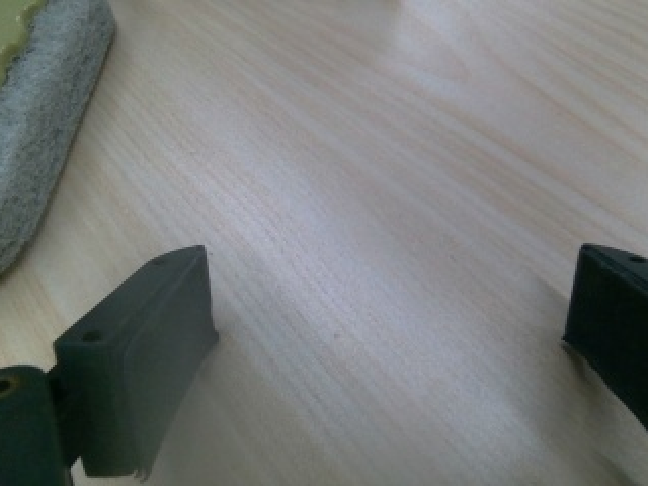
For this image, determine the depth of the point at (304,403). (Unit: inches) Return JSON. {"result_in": 3.8}
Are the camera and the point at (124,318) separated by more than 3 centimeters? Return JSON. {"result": true}
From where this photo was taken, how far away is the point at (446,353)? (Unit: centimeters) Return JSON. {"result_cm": 9.9}
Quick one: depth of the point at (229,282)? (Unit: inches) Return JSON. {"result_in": 4.4}
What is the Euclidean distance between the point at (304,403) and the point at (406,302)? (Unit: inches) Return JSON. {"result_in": 1.3}
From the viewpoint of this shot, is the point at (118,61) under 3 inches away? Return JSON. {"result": false}
